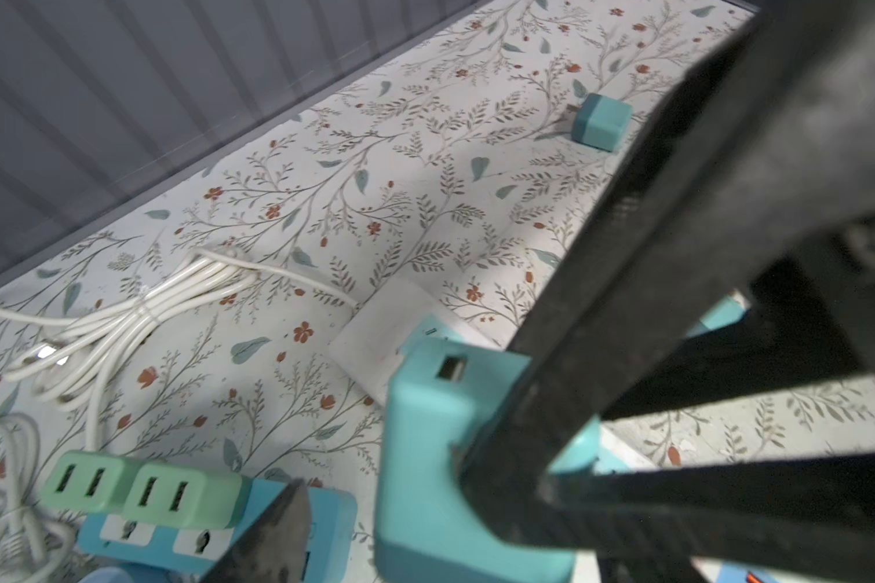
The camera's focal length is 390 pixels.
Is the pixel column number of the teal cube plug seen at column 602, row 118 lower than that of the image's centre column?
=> no
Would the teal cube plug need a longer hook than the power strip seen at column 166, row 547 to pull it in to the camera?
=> yes
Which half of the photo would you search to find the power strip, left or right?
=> left
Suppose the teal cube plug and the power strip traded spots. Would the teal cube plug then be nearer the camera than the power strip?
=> yes
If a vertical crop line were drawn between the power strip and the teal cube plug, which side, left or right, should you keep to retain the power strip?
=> left
